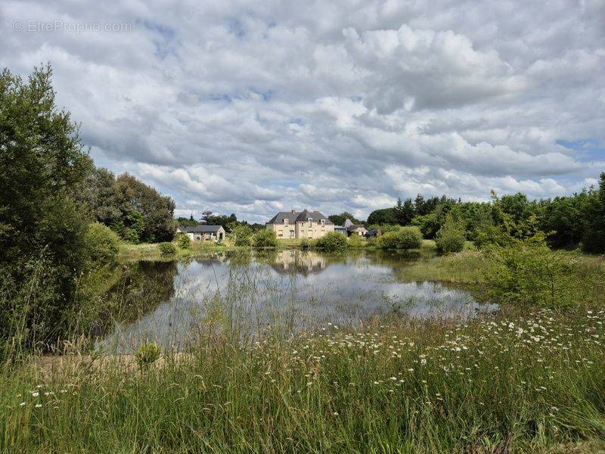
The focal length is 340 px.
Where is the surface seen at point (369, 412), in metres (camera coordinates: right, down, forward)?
(0.56, 1.55, 2.83)

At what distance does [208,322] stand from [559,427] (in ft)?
13.2

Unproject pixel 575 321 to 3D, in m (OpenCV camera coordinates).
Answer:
(5.24, 1.82, 6.52)

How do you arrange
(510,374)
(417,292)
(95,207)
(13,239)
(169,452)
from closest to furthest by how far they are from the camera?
(169,452) → (510,374) → (13,239) → (417,292) → (95,207)

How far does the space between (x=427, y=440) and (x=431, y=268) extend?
28143mm

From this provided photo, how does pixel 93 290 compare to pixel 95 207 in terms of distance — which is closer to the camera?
pixel 93 290

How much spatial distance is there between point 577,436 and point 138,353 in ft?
15.1

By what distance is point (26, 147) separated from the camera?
460 inches

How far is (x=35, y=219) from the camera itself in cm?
1170

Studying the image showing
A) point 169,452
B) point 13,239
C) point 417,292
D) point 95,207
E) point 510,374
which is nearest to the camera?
point 169,452

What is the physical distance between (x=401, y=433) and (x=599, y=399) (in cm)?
225

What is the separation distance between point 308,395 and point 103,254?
30.9 m

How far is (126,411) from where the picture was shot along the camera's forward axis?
317cm

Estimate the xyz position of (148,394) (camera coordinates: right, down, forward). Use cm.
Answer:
(-152, 166, 336)

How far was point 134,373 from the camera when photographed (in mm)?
3895

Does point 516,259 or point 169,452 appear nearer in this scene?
point 169,452

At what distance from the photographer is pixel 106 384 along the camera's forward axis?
12.0 ft

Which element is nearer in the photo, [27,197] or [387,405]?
[387,405]

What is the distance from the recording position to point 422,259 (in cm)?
3975

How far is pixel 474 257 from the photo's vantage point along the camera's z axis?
95.5ft

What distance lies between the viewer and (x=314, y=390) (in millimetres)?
3248

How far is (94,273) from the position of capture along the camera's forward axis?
45.6 ft

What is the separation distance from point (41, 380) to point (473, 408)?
457cm
